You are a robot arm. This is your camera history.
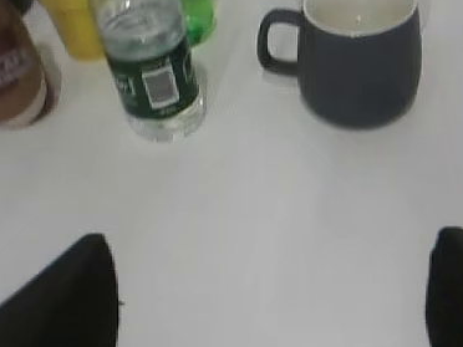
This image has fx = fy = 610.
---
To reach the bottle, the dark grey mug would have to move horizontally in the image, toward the left.
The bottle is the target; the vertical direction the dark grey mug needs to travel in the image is up.
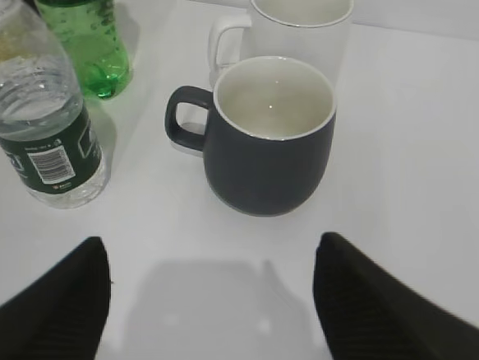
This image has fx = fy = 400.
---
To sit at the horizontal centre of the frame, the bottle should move right.
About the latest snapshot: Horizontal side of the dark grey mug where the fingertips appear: left
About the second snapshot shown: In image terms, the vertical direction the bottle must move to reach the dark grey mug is down.
